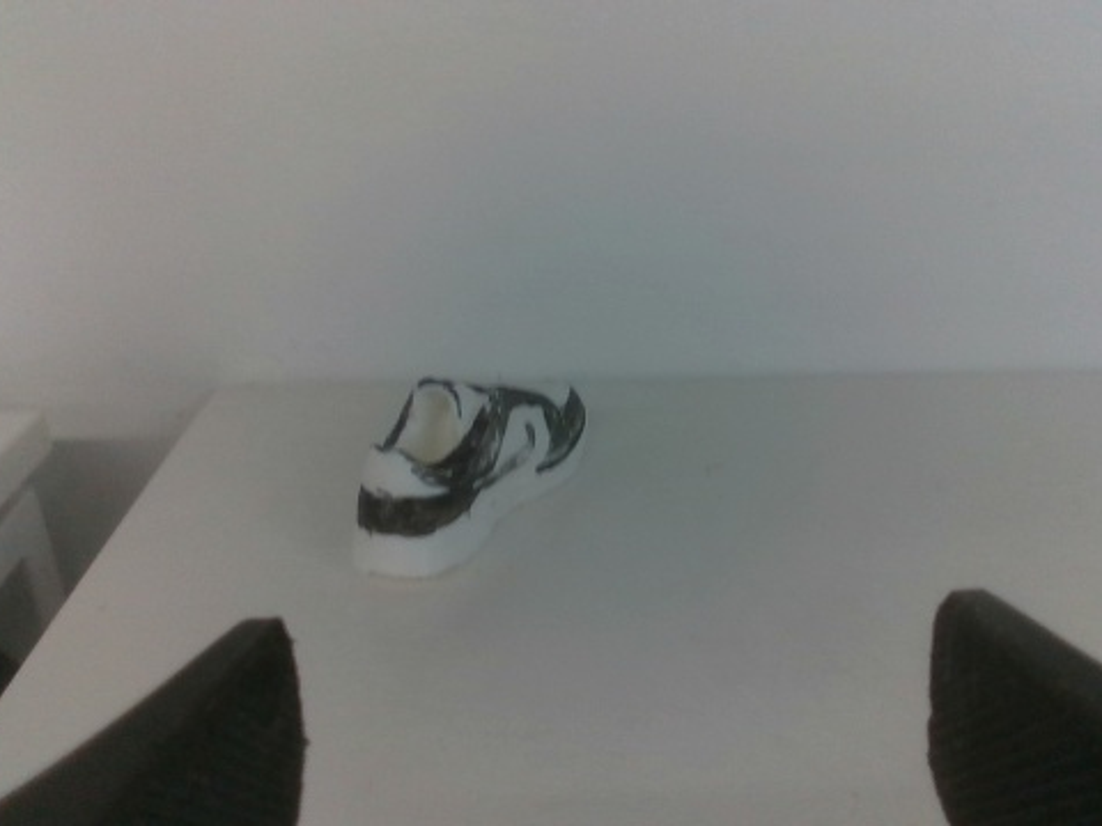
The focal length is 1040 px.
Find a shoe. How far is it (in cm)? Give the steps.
Position in the image: (480, 448)
Endpoints: (466, 558), (473, 386)
Apparent span = √((473 − 466)² + (558 − 386)²) = 172 px
True span ≈ 8.1 cm
Distance = focal length × true span ÷ apparent span = 1040 × 8.1 ÷ 172 = 49.0 cm
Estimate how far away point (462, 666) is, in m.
0.41
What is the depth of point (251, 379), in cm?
66.8
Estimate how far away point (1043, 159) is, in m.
0.62
